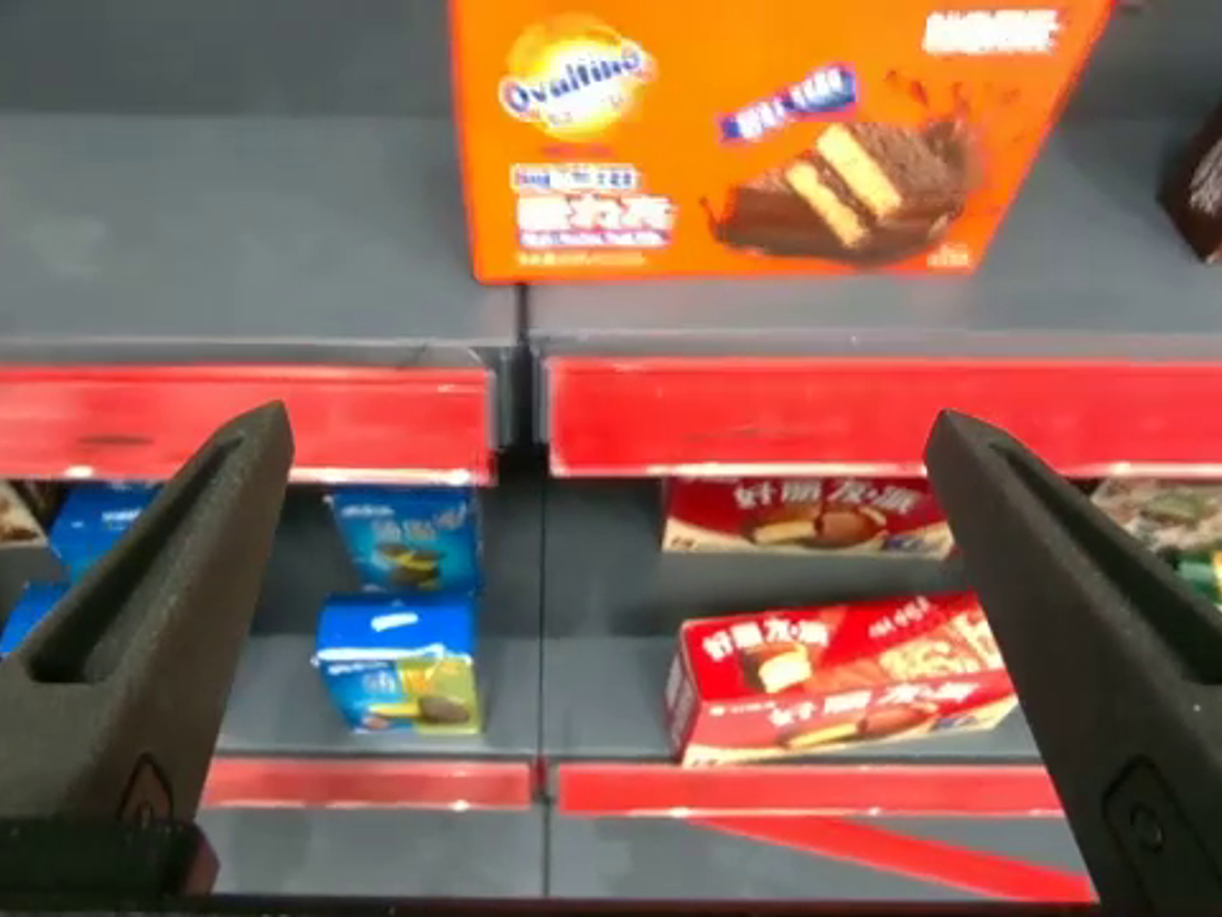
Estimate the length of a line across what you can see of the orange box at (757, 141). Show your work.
True span ≈ 17.3 cm
Edges: (462, 141), (1039, 141)
Span in pixels = 1039 − 462 = 577 px
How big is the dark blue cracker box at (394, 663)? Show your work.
True span ≈ 9.4 cm
Edges: (314, 663), (472, 663)
Span in pixels = 472 − 314 = 158 px
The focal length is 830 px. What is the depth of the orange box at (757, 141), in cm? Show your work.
Depth = focal length × true span / span in pixels = 830 × 17.3 / 577 = 24.9 cm
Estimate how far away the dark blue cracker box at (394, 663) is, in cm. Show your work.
Depth = focal length × true span / span in pixels = 830 × 9.4 / 158 = 49.4 cm
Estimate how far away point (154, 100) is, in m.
0.373
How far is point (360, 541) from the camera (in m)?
0.584
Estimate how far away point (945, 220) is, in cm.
27.1
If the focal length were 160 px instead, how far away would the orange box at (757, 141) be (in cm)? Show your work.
Depth = focal length × true span / span in pixels = 160 × 17.3 / 577 = 4.8 cm
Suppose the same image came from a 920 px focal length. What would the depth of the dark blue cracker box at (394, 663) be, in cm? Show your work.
Depth = focal length × true span / span in pixels = 920 × 9.4 / 158 = 54.7 cm
